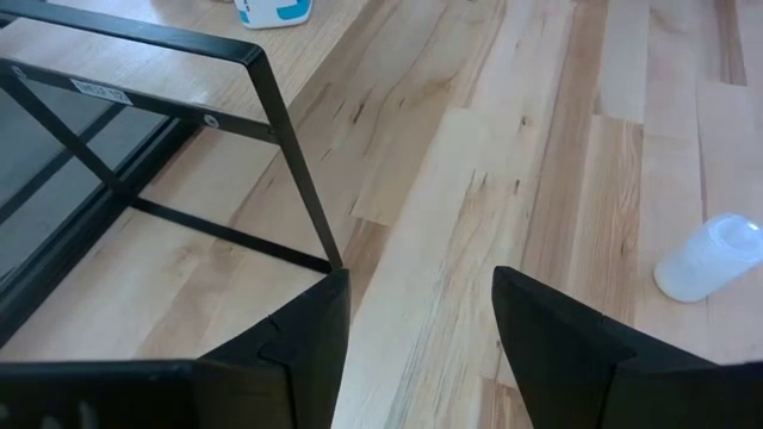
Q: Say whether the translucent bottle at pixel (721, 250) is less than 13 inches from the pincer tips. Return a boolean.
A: true
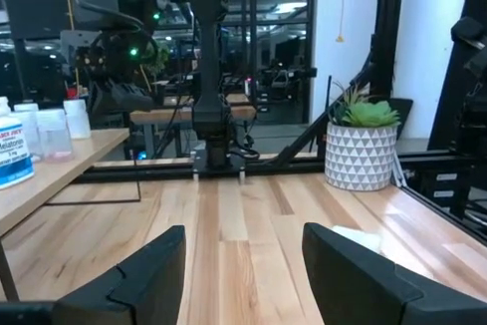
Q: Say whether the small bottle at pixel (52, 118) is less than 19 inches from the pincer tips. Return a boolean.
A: true
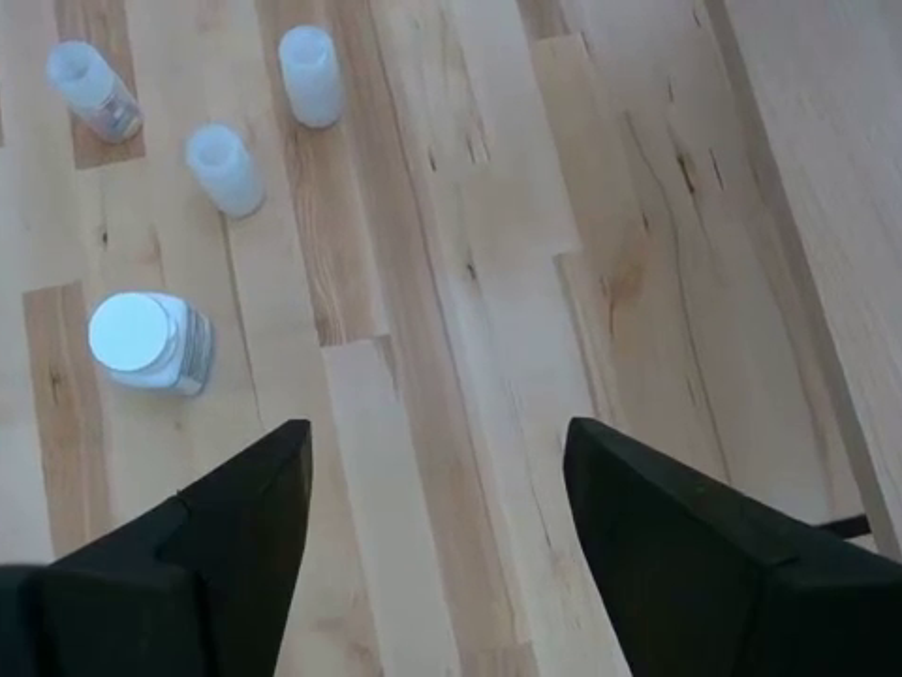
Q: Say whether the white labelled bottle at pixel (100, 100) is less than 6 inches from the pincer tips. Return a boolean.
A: false
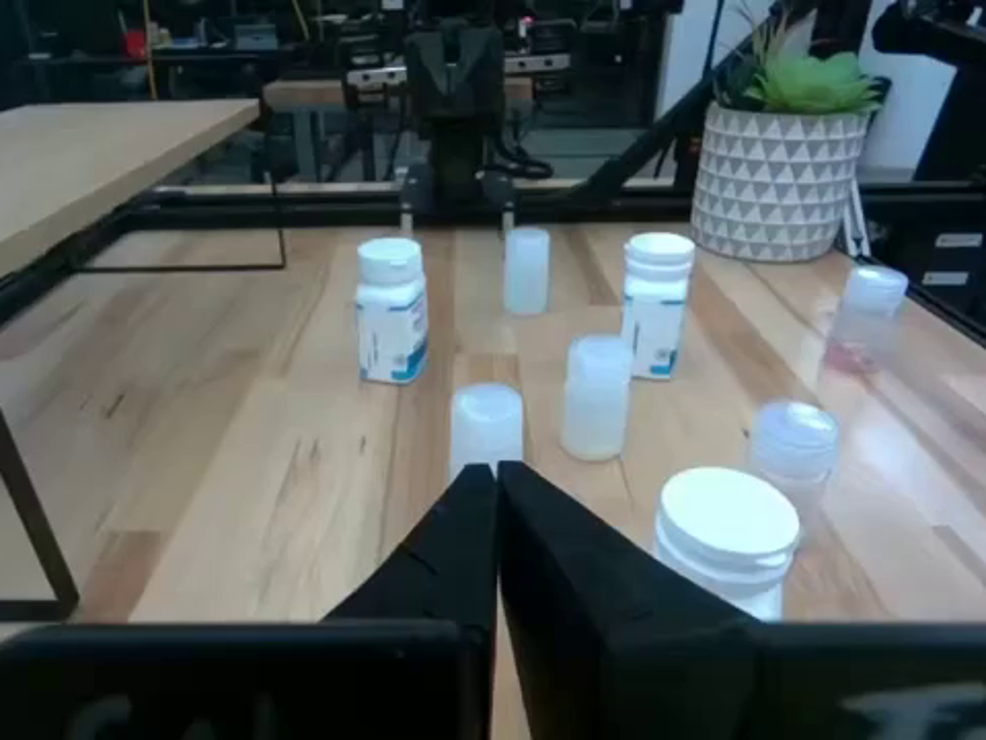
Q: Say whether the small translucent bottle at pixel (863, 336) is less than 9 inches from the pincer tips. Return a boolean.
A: false
